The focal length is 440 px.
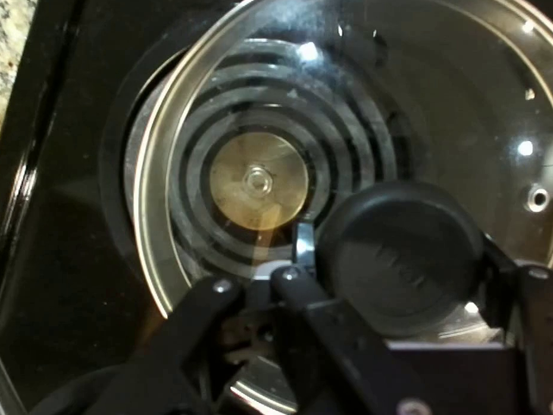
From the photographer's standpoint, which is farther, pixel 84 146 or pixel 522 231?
pixel 84 146

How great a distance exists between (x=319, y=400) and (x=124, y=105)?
0.21 metres

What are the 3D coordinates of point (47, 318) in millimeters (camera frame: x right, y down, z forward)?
(-138, 67, 276)

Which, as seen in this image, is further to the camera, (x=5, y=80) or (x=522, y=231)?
(x=5, y=80)

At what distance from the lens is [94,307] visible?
27.2 cm

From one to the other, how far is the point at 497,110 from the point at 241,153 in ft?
0.43

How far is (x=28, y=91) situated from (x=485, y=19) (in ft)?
0.77

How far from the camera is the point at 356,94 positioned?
222 mm

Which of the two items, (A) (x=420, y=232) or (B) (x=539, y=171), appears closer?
(A) (x=420, y=232)

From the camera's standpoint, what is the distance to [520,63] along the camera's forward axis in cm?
19.1

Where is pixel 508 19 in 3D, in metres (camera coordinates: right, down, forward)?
(0.101, -0.082, 0.184)

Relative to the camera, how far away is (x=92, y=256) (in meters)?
0.27

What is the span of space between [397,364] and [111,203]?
0.21 m

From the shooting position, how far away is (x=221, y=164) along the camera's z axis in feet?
0.78

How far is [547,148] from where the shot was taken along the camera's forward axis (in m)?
0.20

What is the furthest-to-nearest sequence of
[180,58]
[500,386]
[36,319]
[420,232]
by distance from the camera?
[36,319] → [180,58] → [420,232] → [500,386]

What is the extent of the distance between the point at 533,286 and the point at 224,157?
0.539 ft

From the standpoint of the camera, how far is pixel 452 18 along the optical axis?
0.635ft

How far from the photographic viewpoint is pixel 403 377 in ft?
0.25

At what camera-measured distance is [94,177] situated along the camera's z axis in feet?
0.85

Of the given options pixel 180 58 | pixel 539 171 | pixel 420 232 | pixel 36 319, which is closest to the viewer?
pixel 420 232

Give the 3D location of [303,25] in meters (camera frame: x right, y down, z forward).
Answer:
(0.014, -0.089, 0.214)

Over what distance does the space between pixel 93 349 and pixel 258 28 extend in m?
0.21
